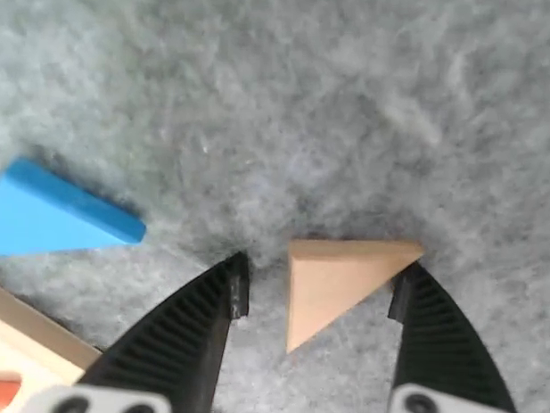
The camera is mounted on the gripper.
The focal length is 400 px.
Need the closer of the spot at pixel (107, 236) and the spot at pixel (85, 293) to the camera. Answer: The spot at pixel (107, 236) is closer to the camera.
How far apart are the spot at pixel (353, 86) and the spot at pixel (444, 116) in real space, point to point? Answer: Roughly 0.023 meters.
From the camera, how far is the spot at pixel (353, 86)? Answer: Roughly 0.090 meters from the viewpoint.
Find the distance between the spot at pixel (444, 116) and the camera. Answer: Roughly 0.094 meters.
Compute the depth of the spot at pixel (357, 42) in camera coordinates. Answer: The camera is 0.085 meters from the spot at pixel (357, 42).
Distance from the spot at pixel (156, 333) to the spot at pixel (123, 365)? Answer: Best guess: 0.010 meters.
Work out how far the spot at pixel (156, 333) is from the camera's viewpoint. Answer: Its depth is about 0.090 meters.
